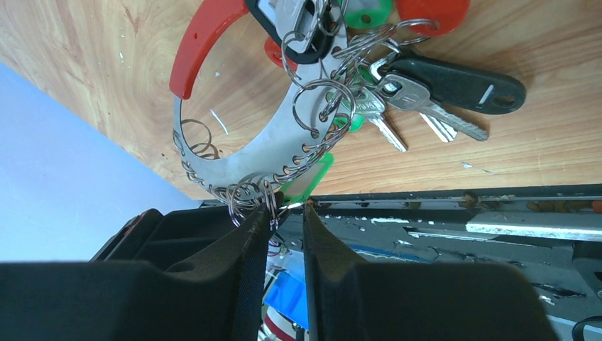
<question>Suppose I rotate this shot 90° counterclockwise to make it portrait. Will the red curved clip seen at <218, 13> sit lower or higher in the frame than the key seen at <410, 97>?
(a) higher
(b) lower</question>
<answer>(b) lower</answer>
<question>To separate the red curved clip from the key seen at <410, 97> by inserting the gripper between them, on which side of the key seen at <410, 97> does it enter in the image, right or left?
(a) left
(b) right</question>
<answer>(a) left</answer>
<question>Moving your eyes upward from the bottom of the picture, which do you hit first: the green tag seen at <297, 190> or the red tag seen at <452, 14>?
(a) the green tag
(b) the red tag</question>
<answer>(a) the green tag</answer>
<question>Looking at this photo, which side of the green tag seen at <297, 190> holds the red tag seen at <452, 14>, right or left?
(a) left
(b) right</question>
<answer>(b) right</answer>
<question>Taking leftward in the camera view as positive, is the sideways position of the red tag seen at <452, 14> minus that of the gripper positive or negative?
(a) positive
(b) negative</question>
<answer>(b) negative</answer>
